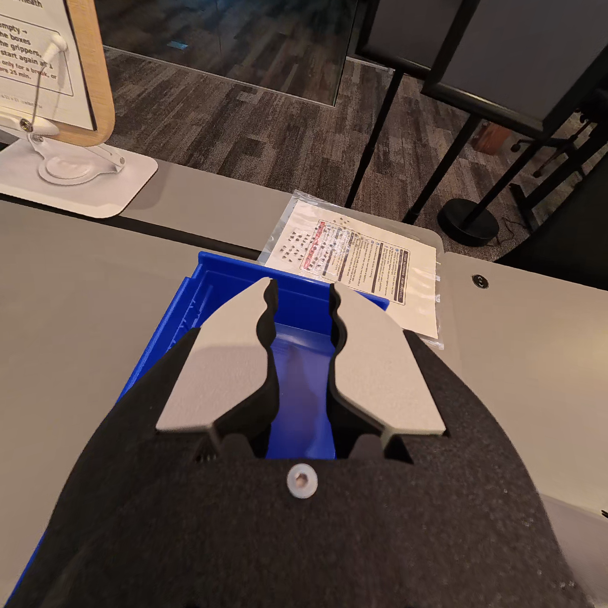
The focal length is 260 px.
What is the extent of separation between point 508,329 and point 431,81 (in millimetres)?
484

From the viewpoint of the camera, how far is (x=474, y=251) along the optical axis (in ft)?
5.268

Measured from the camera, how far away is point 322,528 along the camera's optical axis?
43 mm

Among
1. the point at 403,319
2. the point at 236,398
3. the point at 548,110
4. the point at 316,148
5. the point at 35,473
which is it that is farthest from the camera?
the point at 316,148

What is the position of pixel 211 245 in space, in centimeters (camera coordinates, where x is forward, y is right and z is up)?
(40.2, -14.6, 9.2)

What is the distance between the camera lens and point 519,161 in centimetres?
133.3

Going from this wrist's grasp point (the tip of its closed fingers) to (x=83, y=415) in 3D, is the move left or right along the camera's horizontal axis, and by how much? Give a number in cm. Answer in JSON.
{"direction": "left", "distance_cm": 23.1}

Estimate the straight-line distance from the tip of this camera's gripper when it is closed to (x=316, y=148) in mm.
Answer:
2091

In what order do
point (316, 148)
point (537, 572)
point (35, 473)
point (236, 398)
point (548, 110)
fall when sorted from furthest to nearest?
point (316, 148), point (548, 110), point (35, 473), point (236, 398), point (537, 572)

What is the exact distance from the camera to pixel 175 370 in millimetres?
75

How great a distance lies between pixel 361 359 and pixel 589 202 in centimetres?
86.3

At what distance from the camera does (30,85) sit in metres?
0.254

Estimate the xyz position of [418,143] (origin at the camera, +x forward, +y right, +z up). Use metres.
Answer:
(2.203, 0.986, 1.388)

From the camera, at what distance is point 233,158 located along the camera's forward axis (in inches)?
66.09

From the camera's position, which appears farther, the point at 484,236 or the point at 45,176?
the point at 484,236

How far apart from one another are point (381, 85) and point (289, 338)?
3.435 meters

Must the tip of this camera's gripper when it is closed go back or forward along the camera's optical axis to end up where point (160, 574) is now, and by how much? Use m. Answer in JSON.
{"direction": "back", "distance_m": 0.105}

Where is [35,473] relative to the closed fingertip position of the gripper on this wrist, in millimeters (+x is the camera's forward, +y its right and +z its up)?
(96, -251, -169)

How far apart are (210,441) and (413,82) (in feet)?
13.255

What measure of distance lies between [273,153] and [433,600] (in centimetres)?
206.5

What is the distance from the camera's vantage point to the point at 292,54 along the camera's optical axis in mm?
2742

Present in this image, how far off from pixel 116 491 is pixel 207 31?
4.061m

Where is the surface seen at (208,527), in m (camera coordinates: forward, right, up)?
(0.043, -0.016, -0.037)

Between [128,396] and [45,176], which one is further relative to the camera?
[45,176]

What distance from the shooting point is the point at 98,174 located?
0.427 m

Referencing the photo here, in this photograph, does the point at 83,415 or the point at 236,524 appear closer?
the point at 236,524

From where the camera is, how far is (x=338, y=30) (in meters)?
3.383
